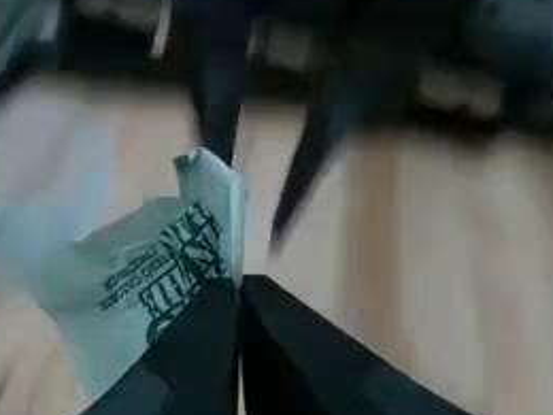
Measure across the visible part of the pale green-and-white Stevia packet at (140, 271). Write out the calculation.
Physical size ≈ 4.3 cm
Edge pixels: (64, 335), (243, 187)
Apparent size = √((243 − 64)² + (335 − 187)²) = 232 px
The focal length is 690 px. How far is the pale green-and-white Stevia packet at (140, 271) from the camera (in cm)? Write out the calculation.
Depth = focal length × physical size / apparent size = 690 × 4.3 / 232 = 12.8 cm
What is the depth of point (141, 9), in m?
0.262
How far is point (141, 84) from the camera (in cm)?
67.3
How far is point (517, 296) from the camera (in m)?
0.434
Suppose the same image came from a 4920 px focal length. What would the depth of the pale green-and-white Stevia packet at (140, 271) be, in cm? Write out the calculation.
Depth = focal length × physical size / apparent size = 4920 × 4.3 / 232 = 91.2 cm
